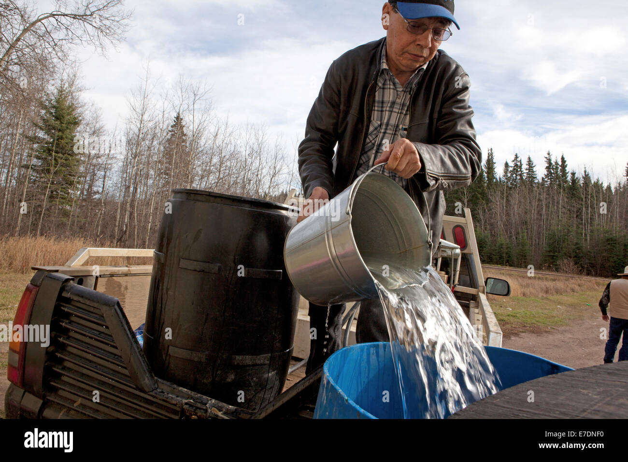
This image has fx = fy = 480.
> Which is closest to the camera between the black leather jacket seen at (424, 130) and the blue plastic barrel seen at (378, 376)?
The blue plastic barrel.
> i need the depth for the surface at (206, 288)
1.41m.
> What depth would a depth sensor at the camera report for the surface at (201, 342)?
1.42m.
> What's the camera's distance to the surface at (244, 359)?
1.45m.
> Depth reading at the surface at (441, 344)?
1.24m.
